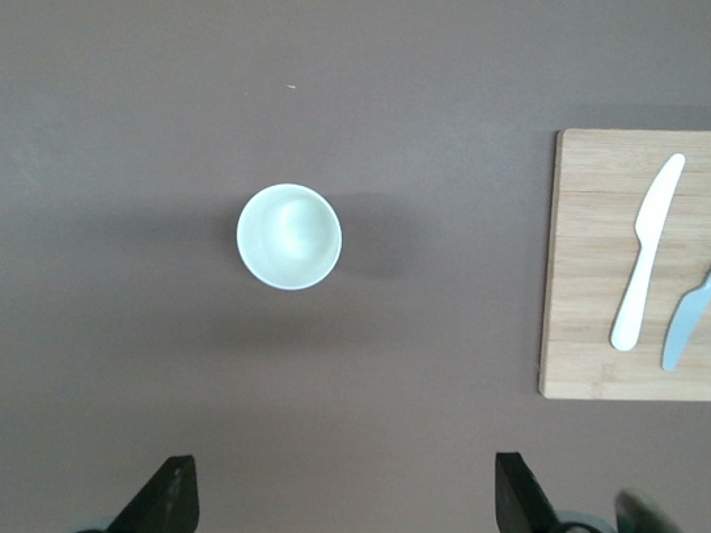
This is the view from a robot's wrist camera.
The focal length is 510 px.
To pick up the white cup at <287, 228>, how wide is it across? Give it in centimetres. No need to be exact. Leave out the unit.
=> 8
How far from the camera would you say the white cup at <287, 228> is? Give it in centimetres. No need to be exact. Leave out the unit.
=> 42
